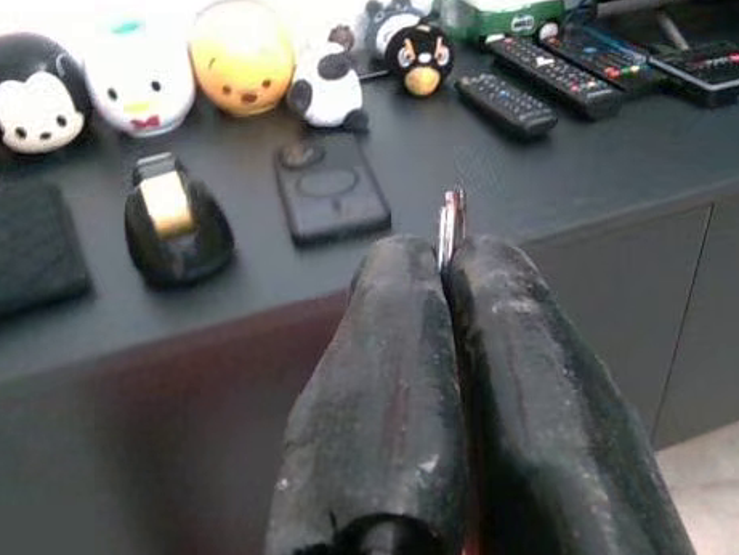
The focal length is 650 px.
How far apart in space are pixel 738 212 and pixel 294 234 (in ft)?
1.16

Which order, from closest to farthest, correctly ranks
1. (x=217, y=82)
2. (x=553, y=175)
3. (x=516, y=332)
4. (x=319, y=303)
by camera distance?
1. (x=516, y=332)
2. (x=319, y=303)
3. (x=553, y=175)
4. (x=217, y=82)

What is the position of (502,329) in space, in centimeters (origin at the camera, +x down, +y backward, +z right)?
(0.5, -6.7, 1.4)

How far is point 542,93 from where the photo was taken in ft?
2.09

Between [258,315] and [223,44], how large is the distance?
1.087 ft

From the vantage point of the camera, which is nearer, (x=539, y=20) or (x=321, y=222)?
(x=321, y=222)

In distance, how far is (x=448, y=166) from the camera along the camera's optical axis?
1.778ft

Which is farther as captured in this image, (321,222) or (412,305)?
(321,222)

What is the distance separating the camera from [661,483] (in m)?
0.06

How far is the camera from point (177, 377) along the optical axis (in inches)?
17.47

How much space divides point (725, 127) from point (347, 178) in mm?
333

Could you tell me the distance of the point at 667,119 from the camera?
22.39 inches

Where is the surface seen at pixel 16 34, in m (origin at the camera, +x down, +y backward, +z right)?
(-0.236, -0.637, -0.342)

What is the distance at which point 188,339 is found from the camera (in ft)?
1.40

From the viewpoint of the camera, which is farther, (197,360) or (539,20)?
(539,20)

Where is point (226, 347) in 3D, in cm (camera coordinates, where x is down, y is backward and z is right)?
(4.6, -44.1, -9.5)

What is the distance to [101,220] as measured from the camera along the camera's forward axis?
53.2 centimetres

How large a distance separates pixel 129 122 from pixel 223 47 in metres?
0.12

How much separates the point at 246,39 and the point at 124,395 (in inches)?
14.59

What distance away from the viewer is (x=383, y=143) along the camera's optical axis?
58.5 cm

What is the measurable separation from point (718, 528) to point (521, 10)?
722mm

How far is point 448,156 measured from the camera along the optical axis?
554 millimetres

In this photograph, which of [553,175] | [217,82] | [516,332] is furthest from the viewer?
[217,82]
